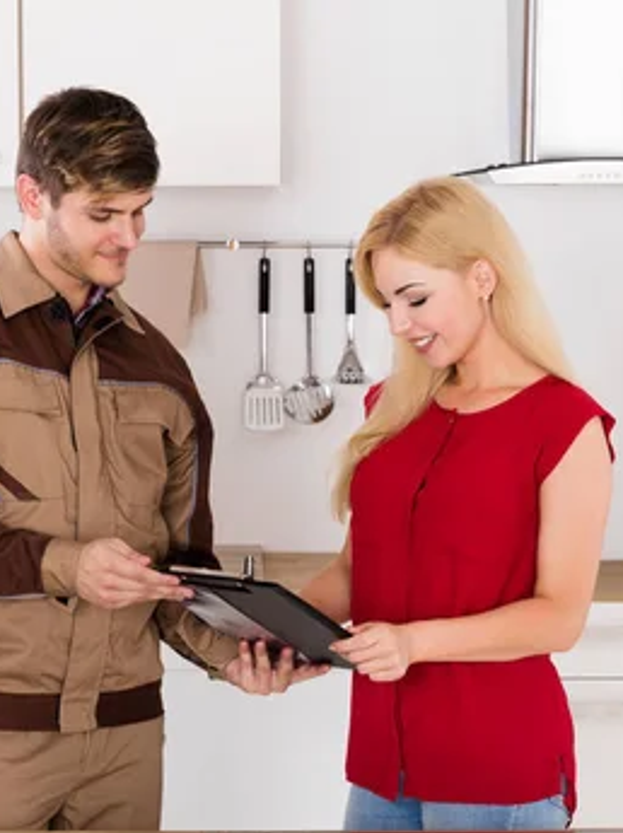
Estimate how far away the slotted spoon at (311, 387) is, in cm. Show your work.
Edge pixels: (309, 254), (309, 424)
Actual size across the view ≈ 35.5 cm
Size in the image = 424 − 254 = 170 px
Focal length ≈ 2000 px
Distance from the camera = focal length × actual size ÷ size in the image = 2000 × 35.5 ÷ 170 = 417.6 cm
